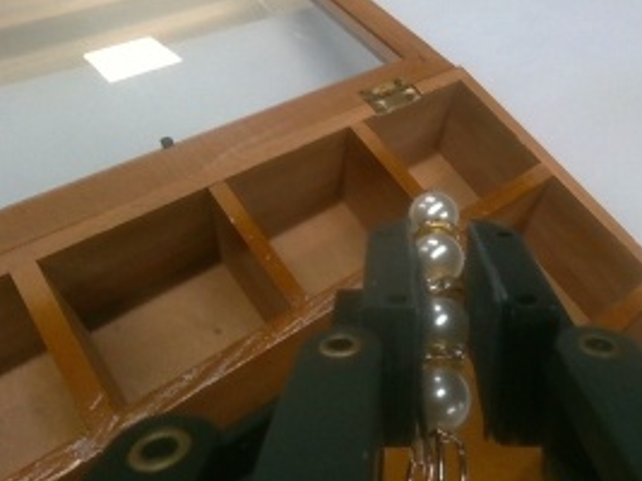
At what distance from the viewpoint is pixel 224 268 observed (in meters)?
0.231

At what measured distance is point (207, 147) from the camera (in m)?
0.205

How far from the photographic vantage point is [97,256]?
188 millimetres

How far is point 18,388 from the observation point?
201 mm

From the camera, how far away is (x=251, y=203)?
0.215 metres

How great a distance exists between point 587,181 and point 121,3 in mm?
279

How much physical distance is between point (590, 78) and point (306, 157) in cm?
22.4

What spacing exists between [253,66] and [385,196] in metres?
0.126

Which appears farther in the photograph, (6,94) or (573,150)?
(573,150)

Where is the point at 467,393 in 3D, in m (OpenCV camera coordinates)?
(0.024, 0.025, 0.083)

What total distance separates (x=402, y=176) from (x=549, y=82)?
0.174 metres

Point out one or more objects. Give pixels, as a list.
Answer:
- pearl bracelet (438,304)

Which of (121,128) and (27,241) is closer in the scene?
(27,241)

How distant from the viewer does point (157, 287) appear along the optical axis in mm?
221

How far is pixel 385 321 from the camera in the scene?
0.243ft

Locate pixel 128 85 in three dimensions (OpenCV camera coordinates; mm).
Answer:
(-96, -79, 277)

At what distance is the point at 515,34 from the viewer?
1.088 ft
